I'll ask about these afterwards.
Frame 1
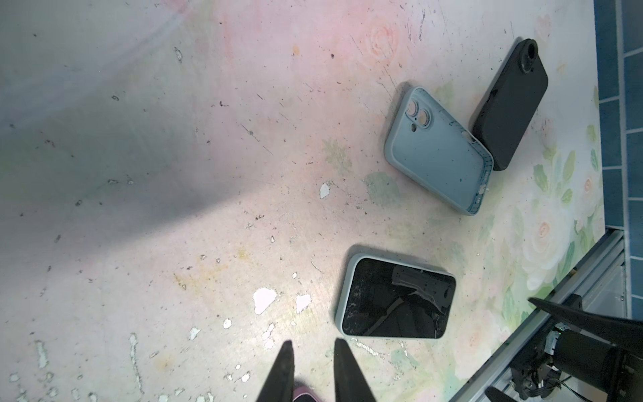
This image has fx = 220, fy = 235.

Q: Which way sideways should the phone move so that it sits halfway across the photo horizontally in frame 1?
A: left
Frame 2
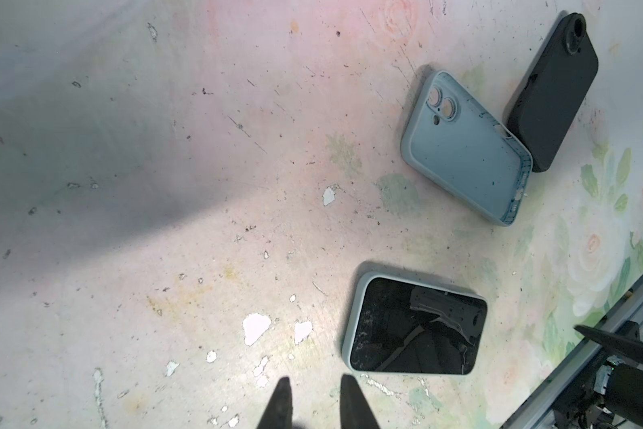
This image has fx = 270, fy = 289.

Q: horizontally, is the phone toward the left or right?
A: right
